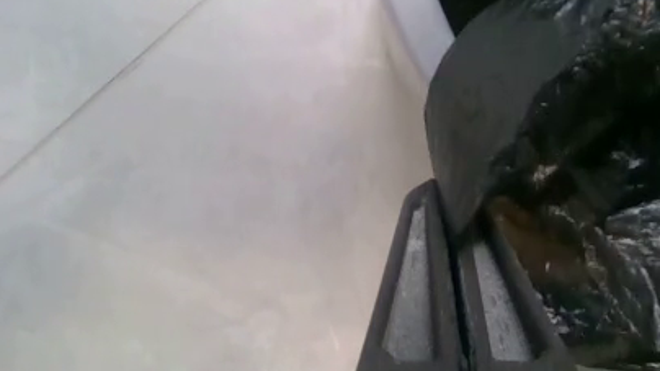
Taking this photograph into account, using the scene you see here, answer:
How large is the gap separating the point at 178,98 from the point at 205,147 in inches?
1.41

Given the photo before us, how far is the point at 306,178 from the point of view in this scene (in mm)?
376

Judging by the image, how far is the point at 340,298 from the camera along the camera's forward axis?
0.385 m

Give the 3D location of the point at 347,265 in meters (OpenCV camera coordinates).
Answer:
(0.013, 0.058, 0.383)

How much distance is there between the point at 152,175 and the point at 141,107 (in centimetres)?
4.6

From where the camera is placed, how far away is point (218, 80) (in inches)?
14.55

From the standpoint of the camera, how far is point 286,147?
374 mm

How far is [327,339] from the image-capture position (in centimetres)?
38.9

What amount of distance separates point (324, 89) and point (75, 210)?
7.35 inches

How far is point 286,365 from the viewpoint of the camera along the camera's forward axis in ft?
1.288

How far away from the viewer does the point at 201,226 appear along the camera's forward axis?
15.03 inches

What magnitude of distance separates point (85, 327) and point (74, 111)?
0.150 meters

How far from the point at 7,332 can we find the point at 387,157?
293mm

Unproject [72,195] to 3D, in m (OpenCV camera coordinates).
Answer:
(-0.171, 0.007, 0.382)

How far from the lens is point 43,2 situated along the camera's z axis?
36.8 centimetres

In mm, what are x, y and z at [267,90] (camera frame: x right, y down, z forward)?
(-41, -63, 369)

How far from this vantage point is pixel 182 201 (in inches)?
14.96

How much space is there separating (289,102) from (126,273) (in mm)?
165
